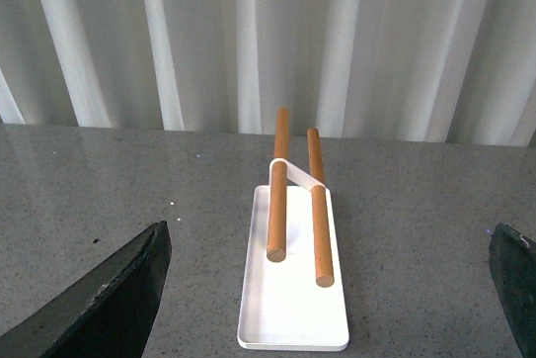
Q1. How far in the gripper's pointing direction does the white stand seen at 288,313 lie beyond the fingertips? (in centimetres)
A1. about 19 cm

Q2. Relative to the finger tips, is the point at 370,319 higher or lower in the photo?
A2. lower

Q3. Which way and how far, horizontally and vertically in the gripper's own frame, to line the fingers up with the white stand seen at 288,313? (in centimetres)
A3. left 1 cm, down 27 cm

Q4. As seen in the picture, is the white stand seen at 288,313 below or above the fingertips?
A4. below

